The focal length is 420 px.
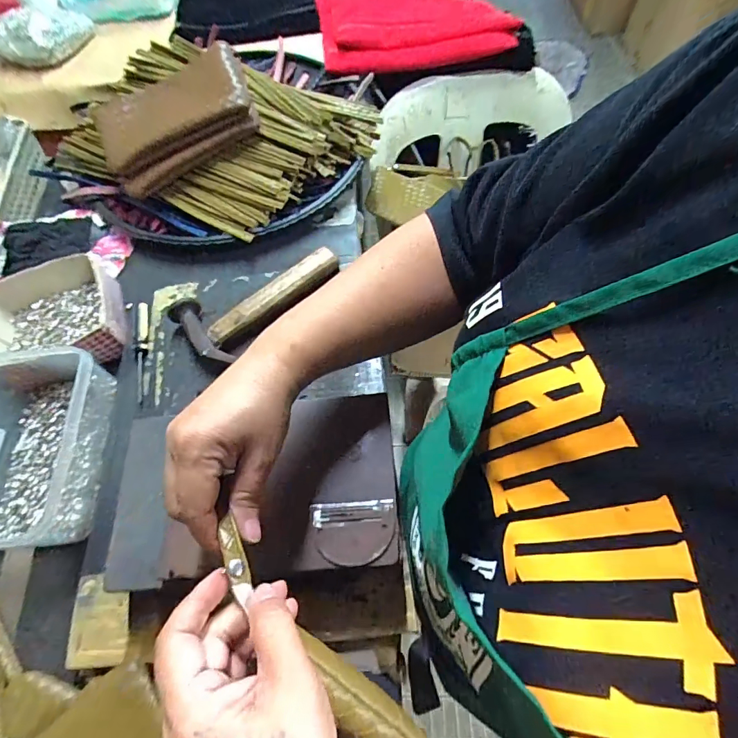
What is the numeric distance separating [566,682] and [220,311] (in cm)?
49.5

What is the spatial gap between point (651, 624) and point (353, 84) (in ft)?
2.54

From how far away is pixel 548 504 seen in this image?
19.8cm

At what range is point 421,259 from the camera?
293 mm

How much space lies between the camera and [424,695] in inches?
13.61

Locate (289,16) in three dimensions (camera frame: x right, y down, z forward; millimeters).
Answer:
(-145, -636, 760)

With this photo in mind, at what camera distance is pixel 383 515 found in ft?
1.02

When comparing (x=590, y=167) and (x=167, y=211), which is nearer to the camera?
(x=590, y=167)

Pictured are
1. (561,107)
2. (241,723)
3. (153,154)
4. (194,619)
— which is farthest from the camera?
(561,107)

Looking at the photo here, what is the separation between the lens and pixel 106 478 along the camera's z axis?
442 millimetres

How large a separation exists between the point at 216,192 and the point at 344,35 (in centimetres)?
35.7

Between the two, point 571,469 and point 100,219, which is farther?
point 100,219

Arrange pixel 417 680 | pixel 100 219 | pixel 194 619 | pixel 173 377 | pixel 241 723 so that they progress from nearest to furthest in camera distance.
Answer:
1. pixel 241 723
2. pixel 194 619
3. pixel 417 680
4. pixel 173 377
5. pixel 100 219

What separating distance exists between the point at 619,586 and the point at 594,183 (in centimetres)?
18.2

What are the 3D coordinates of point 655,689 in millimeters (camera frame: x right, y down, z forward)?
(98, 109, 143)

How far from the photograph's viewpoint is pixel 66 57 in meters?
0.80

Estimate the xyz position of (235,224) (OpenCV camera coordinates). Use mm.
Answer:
(-178, -192, 558)

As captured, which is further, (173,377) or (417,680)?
(173,377)

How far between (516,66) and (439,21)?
15.7 centimetres

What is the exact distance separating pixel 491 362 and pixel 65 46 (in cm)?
101.9

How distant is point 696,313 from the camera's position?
15.9 cm

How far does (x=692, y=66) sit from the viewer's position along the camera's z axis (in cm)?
17.7

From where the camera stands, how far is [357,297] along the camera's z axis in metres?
0.28
